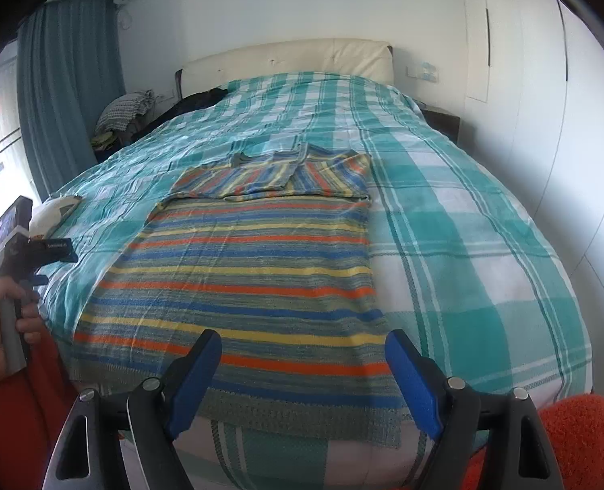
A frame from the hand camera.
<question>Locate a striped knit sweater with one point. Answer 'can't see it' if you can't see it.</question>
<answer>x=250, y=264</answer>
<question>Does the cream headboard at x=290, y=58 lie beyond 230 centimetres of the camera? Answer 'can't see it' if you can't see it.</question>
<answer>no</answer>
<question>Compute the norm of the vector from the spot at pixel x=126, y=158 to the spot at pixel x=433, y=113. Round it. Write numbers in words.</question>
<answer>one hundred seventy-six centimetres</answer>
